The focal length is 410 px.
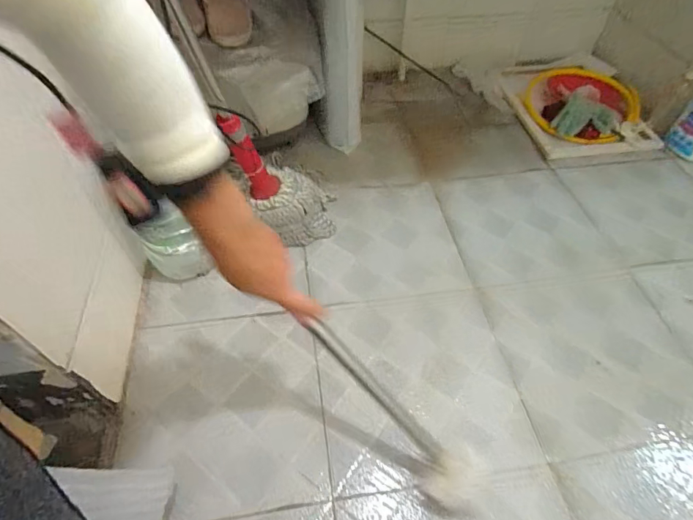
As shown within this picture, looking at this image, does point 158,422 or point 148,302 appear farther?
point 148,302

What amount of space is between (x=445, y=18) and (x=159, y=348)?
109.5cm

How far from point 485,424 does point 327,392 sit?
23.4 centimetres

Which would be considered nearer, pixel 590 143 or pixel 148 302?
pixel 148 302

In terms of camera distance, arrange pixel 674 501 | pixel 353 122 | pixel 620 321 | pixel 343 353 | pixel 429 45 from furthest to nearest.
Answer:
pixel 429 45 > pixel 353 122 > pixel 620 321 > pixel 674 501 > pixel 343 353

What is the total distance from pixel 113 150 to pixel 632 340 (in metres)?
0.77

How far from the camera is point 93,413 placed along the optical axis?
59.4 cm

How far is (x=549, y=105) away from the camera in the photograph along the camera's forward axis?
1065 mm

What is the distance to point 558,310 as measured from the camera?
0.71 metres

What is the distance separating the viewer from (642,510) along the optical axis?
529 millimetres

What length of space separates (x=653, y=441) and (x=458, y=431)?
10.64 inches

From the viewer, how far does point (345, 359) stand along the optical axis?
0.48m

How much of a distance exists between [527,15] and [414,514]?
1.23 meters

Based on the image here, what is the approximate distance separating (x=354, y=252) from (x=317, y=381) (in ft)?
0.87

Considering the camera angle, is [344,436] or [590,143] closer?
[344,436]

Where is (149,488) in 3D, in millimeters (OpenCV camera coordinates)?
(-218, 253, 457)

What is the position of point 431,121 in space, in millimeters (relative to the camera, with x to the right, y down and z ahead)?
(220, -358, 1069)

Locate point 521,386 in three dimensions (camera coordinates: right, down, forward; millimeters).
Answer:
(269, 195, 639)

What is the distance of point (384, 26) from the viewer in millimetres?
1086

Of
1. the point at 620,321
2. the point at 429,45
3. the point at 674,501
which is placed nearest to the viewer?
the point at 674,501

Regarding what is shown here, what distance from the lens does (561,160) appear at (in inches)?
37.85

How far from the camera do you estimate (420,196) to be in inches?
34.84

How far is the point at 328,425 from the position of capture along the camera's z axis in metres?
0.60
